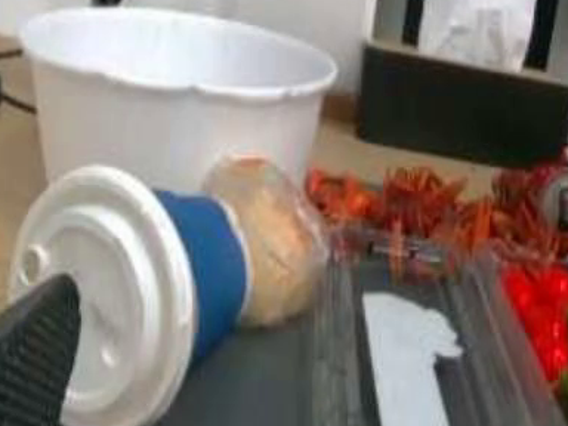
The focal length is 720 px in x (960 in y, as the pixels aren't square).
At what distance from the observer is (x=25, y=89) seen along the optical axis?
2.352 feet

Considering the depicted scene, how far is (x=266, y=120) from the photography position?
44.0 cm

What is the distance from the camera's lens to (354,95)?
2.659 feet

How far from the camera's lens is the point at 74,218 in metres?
0.291

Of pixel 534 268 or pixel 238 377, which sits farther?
pixel 534 268

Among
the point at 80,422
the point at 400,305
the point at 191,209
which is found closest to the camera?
the point at 80,422

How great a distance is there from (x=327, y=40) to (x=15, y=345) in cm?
73.1

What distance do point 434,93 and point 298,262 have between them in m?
0.381

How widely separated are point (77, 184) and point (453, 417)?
0.191 meters

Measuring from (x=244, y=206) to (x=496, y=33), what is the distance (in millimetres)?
459

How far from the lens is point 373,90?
2.415 feet

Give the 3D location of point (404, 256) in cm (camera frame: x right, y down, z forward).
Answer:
(8.0, 2.2, 46.5)

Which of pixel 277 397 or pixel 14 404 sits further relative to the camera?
pixel 277 397

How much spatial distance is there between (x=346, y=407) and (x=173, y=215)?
0.337 feet

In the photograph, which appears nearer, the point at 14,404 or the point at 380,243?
the point at 14,404

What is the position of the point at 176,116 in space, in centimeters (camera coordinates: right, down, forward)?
(-6.0, -4.2, 42.1)

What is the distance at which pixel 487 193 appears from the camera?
0.673 meters

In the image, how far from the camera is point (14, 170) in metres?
0.550

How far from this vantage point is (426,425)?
0.334 m

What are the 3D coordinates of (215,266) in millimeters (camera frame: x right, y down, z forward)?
(-31, 20, 344)

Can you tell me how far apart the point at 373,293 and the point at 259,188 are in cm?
8.6

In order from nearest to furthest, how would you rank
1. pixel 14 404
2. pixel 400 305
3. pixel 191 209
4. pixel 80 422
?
pixel 14 404
pixel 80 422
pixel 191 209
pixel 400 305

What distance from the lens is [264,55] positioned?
0.599m
